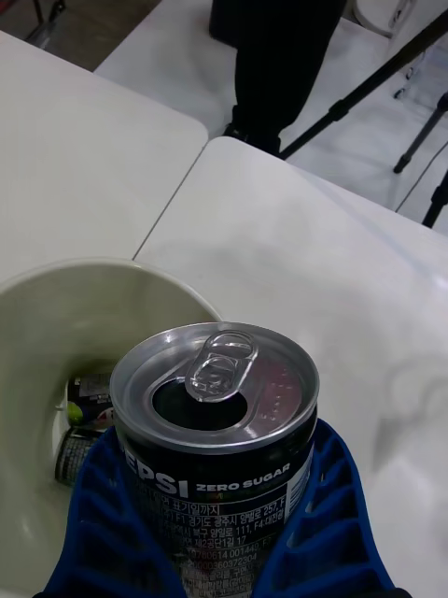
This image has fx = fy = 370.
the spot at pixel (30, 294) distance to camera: 265 mm.
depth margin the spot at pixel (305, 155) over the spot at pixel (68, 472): 1412 mm.
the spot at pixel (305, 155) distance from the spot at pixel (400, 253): 1357 mm.
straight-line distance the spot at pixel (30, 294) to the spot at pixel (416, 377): 502 mm.
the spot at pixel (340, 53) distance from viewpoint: 2140 mm.
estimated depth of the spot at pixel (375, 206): 635 mm.
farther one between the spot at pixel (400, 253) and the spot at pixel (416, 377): The spot at pixel (400, 253).
